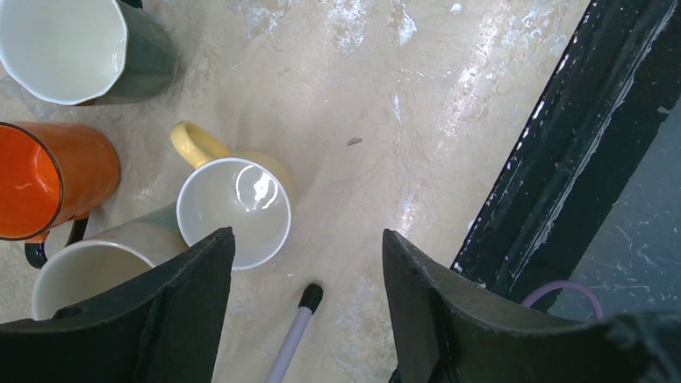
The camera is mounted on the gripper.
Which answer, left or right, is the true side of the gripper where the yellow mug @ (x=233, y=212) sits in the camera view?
left
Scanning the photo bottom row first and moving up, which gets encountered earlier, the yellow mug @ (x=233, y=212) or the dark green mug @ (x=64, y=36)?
the yellow mug
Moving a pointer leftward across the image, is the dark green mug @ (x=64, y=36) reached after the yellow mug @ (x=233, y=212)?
yes
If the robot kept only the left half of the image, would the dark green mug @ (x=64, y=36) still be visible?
yes
